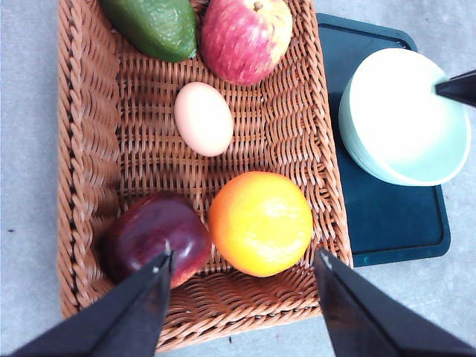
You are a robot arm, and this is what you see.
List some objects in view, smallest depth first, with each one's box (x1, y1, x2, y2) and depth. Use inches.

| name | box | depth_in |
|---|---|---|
| red apple | [100, 191, 211, 289] | 7.9 |
| orange fruit | [208, 172, 313, 277] | 9.1 |
| green avocado | [100, 0, 197, 62] | 9.8 |
| red apple | [200, 0, 292, 86] | 9.9 |
| egg | [174, 82, 234, 157] | 9.9 |
| brown wicker basket | [58, 0, 352, 350] | 10.4 |
| dark blue tray | [318, 13, 451, 266] | 14.3 |
| white bowl | [339, 48, 470, 186] | 14.8 |

